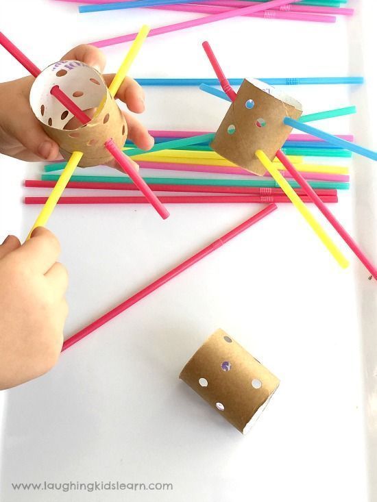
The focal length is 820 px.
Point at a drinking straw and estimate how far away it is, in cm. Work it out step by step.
Position in the image: (180, 201)
Edges: (24, 201), (336, 198)
Span in the image = √((336 - 24)² + (201 - 198)²) = 312 px
Actual span ≈ 20.9 cm
Distance = focal length · actual span / span in the image = 820 · 20.9 / 312 = 54.9 cm
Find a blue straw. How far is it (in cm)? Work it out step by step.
Position in the image: (264, 80)
Edges: (136, 80), (362, 80)
Span in the image = 362 - 136 = 226 px
Actual span ≈ 15.7 cm
Distance = focal length · actual span / span in the image = 820 · 15.7 / 226 = 57.0 cm
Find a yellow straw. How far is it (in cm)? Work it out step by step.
Position in the image: (194, 160)
Edges: (125, 152), (301, 161)
Span in the image = √((301 - 125)² + (161 - 152)²) = 176 px
Actual span ≈ 11.9 cm
Distance = focal length · actual span / span in the image = 820 · 11.9 / 176 = 55.4 cm
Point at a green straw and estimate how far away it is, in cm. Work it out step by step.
Position in the image: (200, 183)
Edges: (41, 177), (348, 185)
Span in the image = √((348 - 41)² + (185 - 177)²) = 307 px
Actual span ≈ 20.7 cm
Distance = focal length · actual span / span in the image = 820 · 20.7 / 307 = 55.3 cm
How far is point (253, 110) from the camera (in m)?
0.488
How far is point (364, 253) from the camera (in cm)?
54.5
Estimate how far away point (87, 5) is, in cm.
58.4
